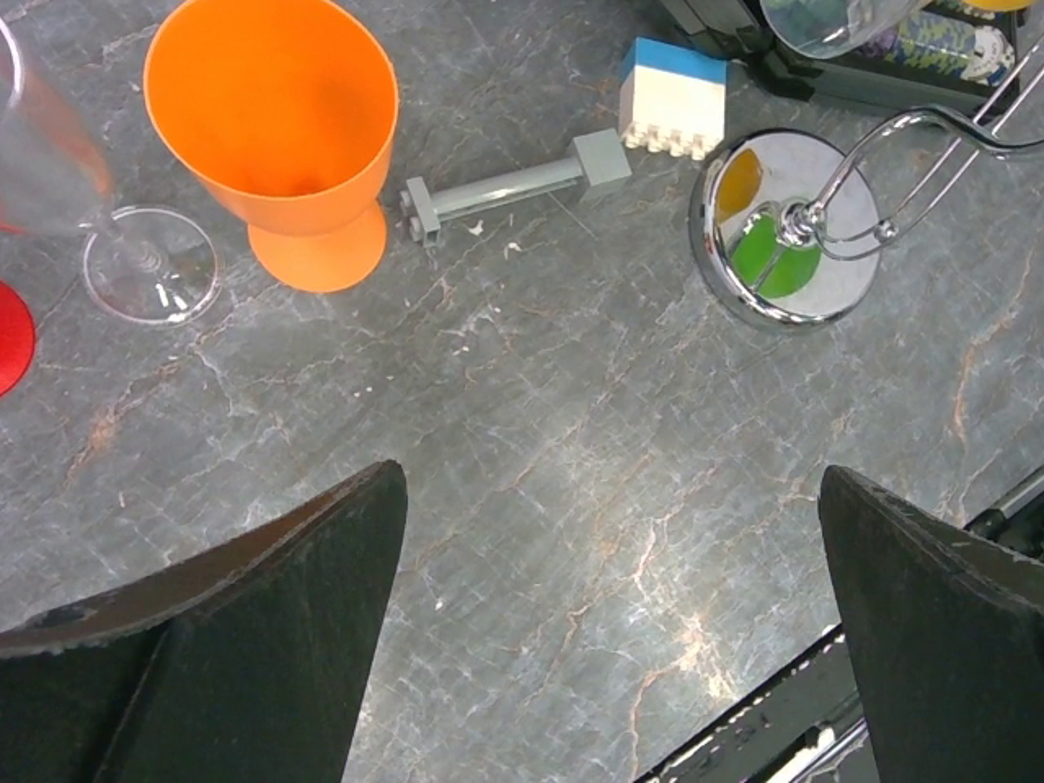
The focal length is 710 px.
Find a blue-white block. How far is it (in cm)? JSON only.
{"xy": [672, 90], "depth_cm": 45.4}
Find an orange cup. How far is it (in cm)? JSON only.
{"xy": [269, 80], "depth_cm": 29.2}
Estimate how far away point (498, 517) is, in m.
0.43
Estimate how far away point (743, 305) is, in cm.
47.9
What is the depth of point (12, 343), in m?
0.35
